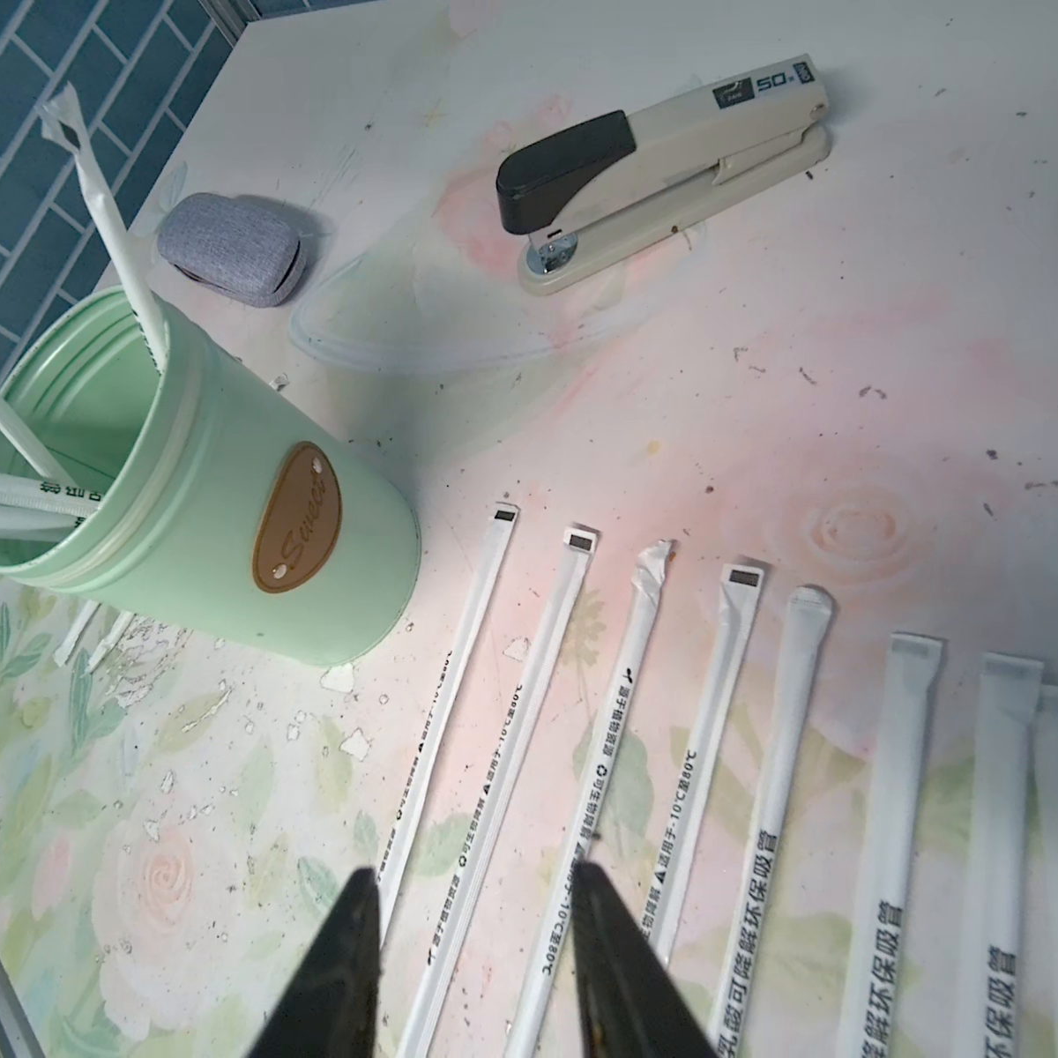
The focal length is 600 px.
**Mirror this picture across its vertical midline: is the grey pouch now right or left of centre?
A: left B: right**
B

**If the grey pouch must end up exactly halfway across the photo, which way does it travel, left or right?
A: left B: right**
B

